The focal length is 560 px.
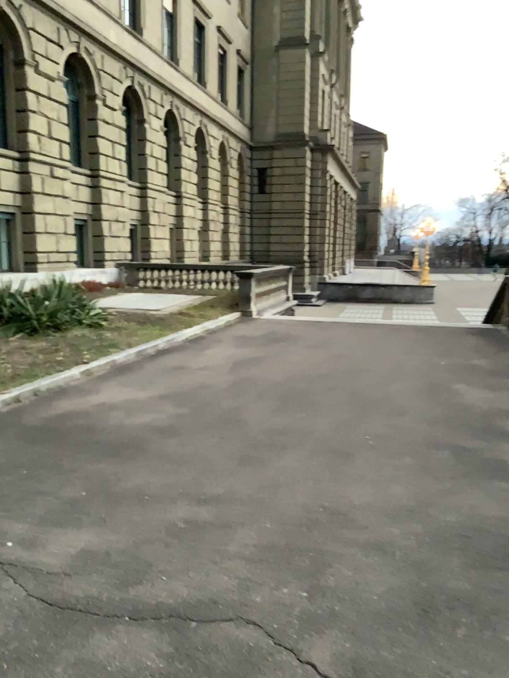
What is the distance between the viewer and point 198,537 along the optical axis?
9.98 ft

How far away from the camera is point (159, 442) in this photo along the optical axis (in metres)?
4.46

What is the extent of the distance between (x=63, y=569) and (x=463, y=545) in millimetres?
2094

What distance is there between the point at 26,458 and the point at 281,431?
6.71 ft

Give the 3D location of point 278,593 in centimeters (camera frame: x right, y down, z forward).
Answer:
(11, 120, 259)

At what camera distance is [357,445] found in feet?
15.2

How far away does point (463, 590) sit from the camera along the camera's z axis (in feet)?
8.79

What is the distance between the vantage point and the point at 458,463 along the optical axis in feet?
14.0

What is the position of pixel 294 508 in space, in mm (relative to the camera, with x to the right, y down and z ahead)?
(250, 1083, 3451)

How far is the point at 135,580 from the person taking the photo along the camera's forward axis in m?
2.64

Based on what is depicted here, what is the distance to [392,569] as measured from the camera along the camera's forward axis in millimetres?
2826

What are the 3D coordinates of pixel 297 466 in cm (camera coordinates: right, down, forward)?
(32, 99, 413)

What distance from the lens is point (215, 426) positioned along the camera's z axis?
16.1ft

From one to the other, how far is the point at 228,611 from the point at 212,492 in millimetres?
1187

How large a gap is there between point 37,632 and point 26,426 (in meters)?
2.76

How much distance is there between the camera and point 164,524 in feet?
10.4
